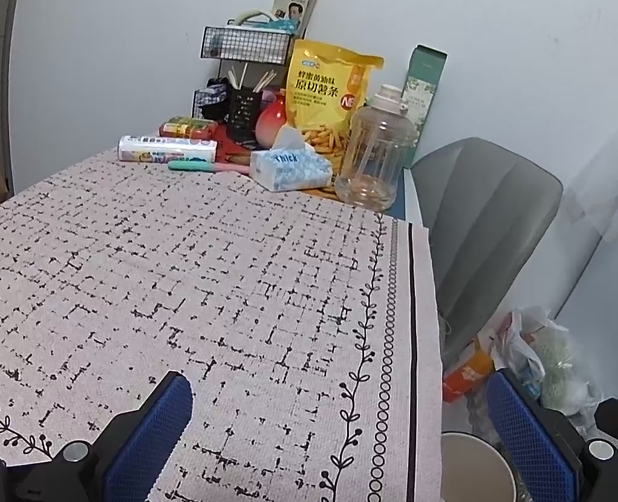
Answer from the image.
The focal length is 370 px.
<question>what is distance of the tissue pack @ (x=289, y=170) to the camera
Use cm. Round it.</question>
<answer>Approx. 65 centimeters.</answer>
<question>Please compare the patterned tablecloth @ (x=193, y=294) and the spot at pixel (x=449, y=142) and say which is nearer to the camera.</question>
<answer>The patterned tablecloth @ (x=193, y=294).</answer>
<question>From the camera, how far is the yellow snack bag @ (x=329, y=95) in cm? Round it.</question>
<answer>Approx. 77 centimeters.</answer>
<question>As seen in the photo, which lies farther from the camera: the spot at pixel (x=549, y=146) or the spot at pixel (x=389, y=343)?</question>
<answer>The spot at pixel (x=549, y=146).</answer>
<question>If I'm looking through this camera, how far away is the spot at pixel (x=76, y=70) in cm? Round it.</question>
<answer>Approx. 116 centimeters.</answer>
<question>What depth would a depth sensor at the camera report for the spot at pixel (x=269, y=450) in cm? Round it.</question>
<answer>Approx. 25 centimeters.</answer>
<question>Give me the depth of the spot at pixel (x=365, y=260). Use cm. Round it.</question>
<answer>Approx. 52 centimeters.</answer>
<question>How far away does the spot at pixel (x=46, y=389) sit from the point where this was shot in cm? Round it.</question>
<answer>Approx. 24 centimeters.</answer>
